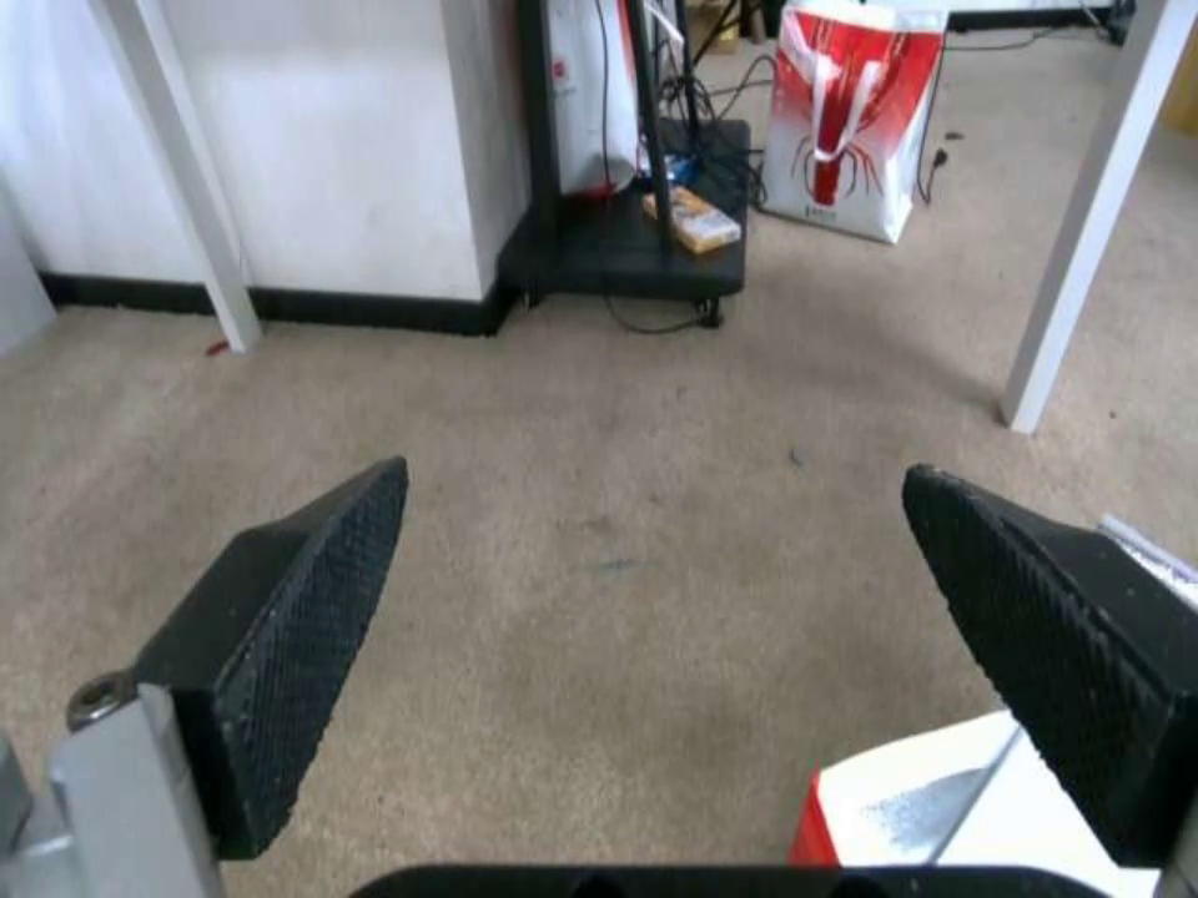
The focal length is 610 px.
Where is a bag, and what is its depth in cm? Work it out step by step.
Position in the image: (855, 64)
Edges: (772, 102), (923, 128)
Size in the image = √((923 − 772)² + (128 − 102)²) = 153 px
Actual size ≈ 27.3 cm
Depth = focal length × actual size / size in the image = 610 × 27.3 / 153 = 108.8 cm
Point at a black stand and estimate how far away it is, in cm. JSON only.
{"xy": [572, 245], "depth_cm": 103.7}
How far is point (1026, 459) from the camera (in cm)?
75.0
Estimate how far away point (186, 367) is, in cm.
99.7
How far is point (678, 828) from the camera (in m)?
0.483
